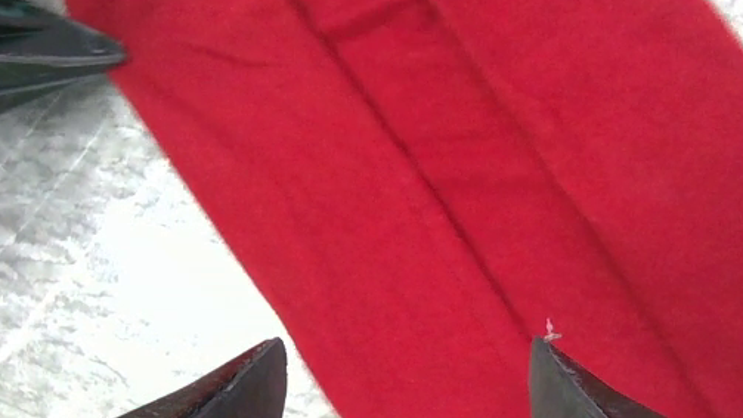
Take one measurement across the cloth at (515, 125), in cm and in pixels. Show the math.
True span ≈ 26.6 cm
Endpoints: (263, 293), (705, 1)
Span in the image = √((705 - 263)² + (293 - 1)²) = 530 px
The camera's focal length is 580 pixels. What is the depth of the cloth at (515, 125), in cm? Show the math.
Distance from the camera = focal length · true span / span in the image = 580 · 26.6 / 530 = 29.1 cm
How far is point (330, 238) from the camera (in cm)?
30.9
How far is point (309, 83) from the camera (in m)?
0.303
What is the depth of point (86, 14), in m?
0.318
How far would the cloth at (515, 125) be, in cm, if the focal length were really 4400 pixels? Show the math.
Distance from the camera = focal length · true span / span in the image = 4400 · 26.6 / 530 = 220.8 cm
